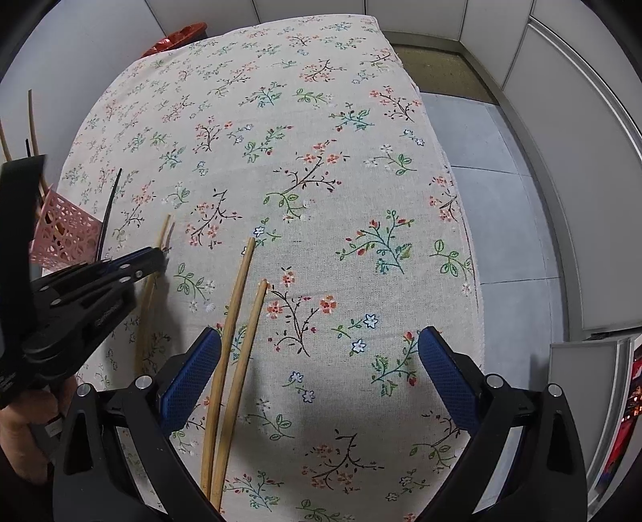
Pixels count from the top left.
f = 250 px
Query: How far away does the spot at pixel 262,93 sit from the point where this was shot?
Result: about 9.0in
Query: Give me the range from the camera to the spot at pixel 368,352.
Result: about 5.8in
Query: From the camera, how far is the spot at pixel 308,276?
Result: about 6.5in
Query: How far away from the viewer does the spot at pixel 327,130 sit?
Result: about 7.9in
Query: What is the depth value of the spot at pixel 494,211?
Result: about 18.8in
